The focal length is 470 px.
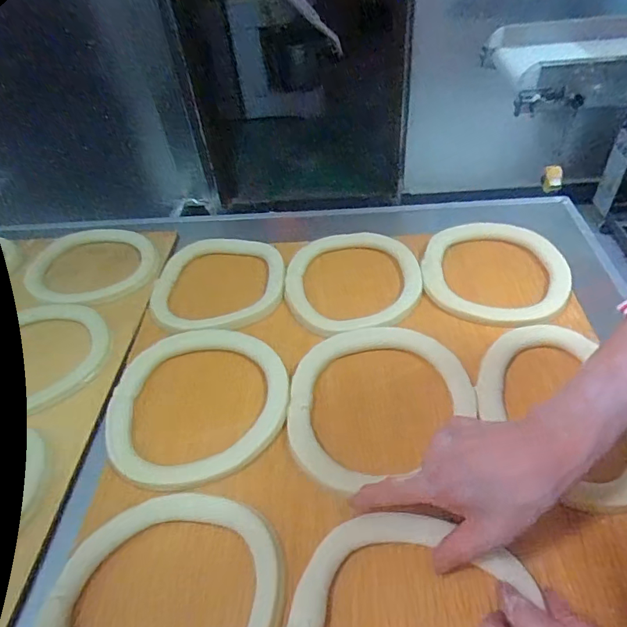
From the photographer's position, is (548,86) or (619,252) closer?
(548,86)

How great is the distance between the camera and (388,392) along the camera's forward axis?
46.0cm

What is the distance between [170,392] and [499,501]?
32.9 centimetres

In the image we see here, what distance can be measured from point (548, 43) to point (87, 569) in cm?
172.8

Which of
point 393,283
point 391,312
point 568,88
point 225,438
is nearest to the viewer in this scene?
point 225,438

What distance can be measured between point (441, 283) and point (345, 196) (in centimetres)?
168.5

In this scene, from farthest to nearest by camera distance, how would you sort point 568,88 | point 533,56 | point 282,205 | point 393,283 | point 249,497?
point 282,205 → point 533,56 → point 568,88 → point 393,283 → point 249,497

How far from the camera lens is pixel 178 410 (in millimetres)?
472

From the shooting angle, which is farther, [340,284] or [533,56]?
[533,56]

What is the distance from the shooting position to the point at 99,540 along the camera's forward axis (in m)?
0.376

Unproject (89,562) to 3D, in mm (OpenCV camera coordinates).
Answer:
(-176, 196, 367)

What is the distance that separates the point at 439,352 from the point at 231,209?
2159 millimetres

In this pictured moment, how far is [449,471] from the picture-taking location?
314 mm

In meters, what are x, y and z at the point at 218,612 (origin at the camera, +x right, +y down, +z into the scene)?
(-0.069, 0.220, 0.343)

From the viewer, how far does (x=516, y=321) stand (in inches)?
19.96

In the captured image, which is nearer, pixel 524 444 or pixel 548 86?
pixel 524 444

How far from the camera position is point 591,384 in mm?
309

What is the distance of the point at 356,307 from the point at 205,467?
286mm

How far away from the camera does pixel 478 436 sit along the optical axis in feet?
1.069

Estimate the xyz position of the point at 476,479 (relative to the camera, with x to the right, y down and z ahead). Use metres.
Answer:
(0.108, 0.110, 0.308)

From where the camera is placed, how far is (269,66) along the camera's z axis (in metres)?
1.642

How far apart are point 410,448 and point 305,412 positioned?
0.333 ft

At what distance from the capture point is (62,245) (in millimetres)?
701
